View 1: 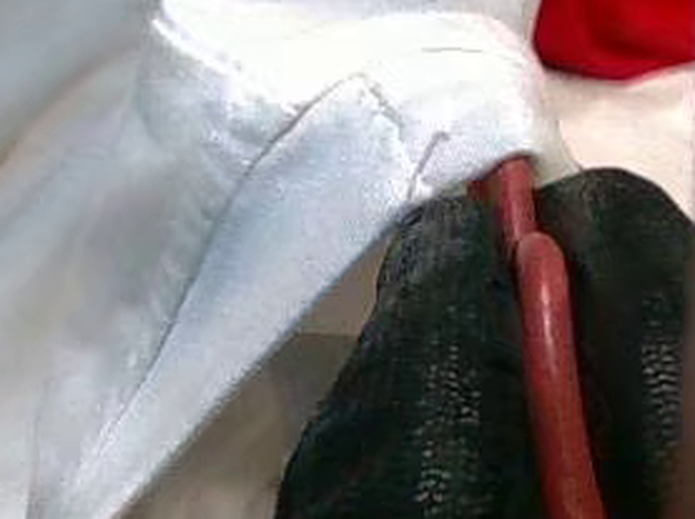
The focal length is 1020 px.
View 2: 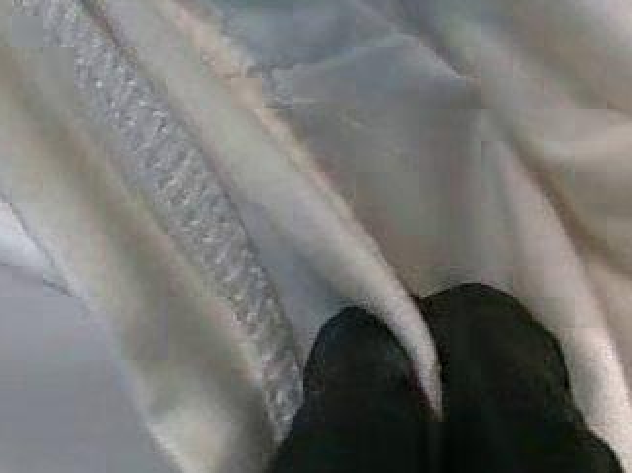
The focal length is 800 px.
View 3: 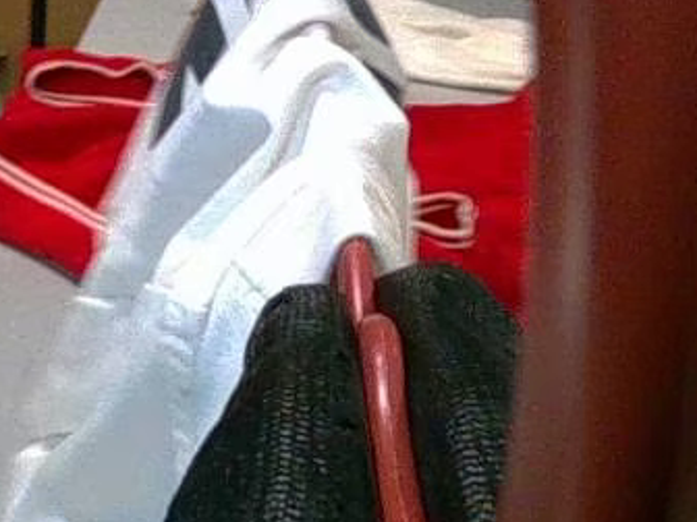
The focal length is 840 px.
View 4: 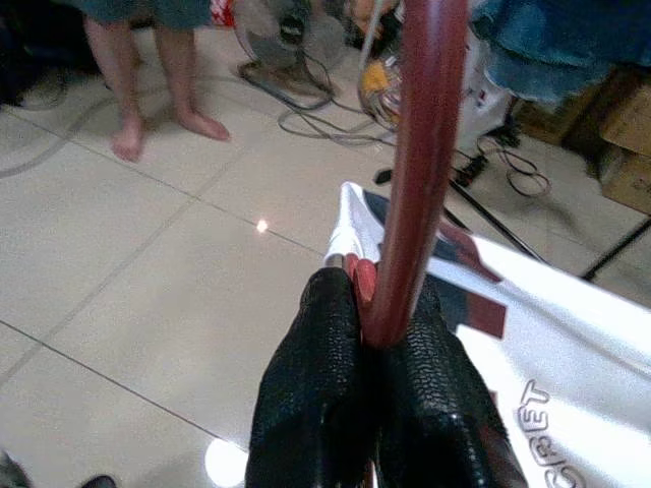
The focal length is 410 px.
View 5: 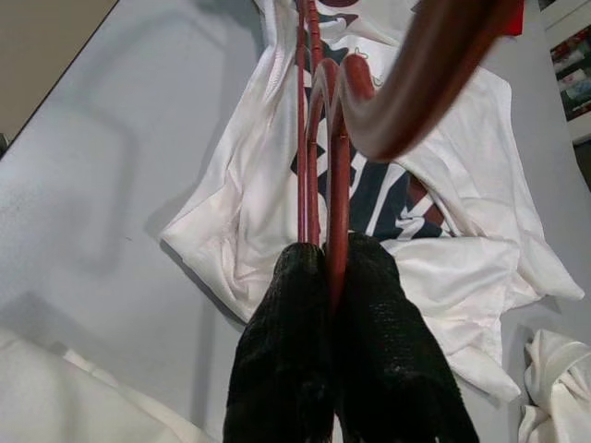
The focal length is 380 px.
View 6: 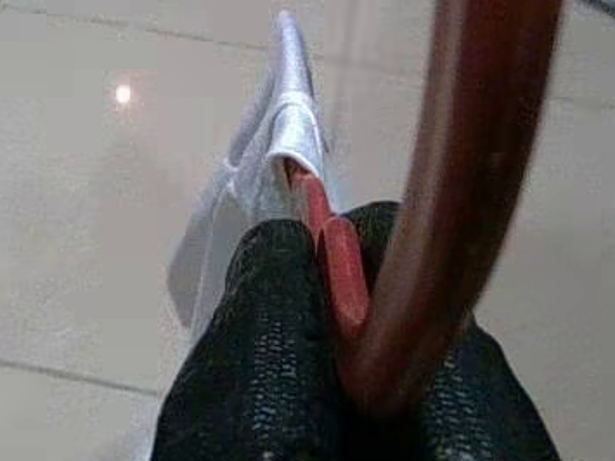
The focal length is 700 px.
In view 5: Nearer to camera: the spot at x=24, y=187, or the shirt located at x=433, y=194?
the spot at x=24, y=187
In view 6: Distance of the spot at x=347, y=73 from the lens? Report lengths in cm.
102.6cm
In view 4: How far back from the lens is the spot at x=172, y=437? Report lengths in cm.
82.4cm
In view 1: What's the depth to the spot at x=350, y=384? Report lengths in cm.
6.7cm
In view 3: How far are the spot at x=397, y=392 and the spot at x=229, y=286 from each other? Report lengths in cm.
5.3cm
